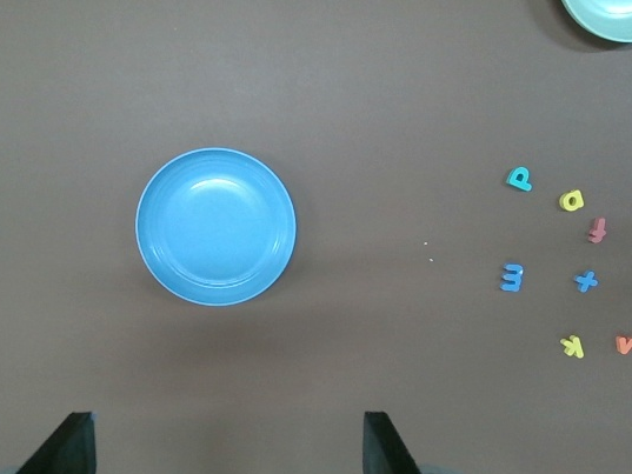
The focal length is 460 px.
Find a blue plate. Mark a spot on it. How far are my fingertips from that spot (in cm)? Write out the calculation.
Where the fingertips would meet: at (230, 422), depth ≈ 16.4 cm
Blue plate: at (214, 221), depth ≈ 58.1 cm
Forward = object depth - fingertip depth = 58.1 - 16.4 = 41.7 cm
Right of the fingertips ≈ -4.6 cm
Down from the fingertips ≈ -9.8 cm
Total distance = √(forward² + right² + down²) = √(41.7² + (-4.6)² + (-9.8)²) = 43.1 cm
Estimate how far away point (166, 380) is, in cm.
62.7
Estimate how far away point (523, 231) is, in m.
0.597
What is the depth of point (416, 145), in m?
0.573
